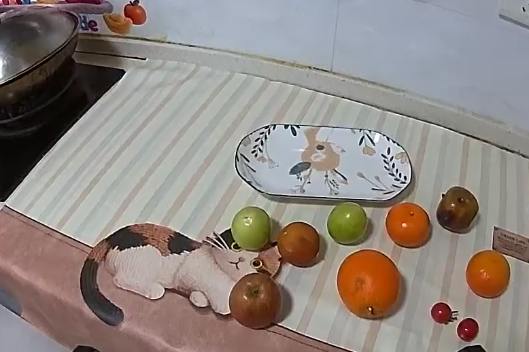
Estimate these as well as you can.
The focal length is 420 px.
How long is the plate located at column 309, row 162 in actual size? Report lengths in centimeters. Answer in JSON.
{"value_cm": 28.0}
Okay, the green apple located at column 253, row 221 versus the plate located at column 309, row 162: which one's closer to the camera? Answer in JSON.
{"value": "green apple"}
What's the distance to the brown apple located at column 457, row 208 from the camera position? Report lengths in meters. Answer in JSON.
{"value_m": 0.556}
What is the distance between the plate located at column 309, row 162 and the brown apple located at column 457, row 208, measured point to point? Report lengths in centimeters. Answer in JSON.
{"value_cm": 24.3}
